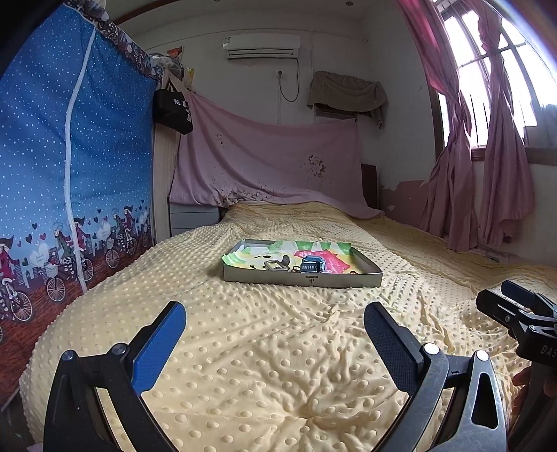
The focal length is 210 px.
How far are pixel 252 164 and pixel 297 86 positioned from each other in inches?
39.19

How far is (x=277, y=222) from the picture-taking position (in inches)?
47.87

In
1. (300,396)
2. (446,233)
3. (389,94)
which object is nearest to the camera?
(300,396)

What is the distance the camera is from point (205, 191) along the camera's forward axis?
1563mm

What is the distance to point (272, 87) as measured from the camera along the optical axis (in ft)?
5.785

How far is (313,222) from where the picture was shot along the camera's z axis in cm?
124.6

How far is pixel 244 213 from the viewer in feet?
4.790

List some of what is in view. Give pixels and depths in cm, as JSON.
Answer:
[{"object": "blue watch", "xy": [313, 266], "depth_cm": 42.9}]

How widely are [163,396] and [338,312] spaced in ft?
0.961

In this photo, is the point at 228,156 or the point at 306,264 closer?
the point at 306,264

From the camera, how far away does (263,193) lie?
65.50 inches

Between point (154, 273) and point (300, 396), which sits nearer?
point (300, 396)

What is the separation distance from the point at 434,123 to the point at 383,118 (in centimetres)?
83.0

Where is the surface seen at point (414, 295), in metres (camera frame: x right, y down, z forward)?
(0.300, 0.114, 0.380)

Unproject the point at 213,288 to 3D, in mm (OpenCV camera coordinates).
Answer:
(-116, 86, 388)

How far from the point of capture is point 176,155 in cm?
159.9

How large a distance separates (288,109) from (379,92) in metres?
0.991

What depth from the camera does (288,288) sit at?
412 mm
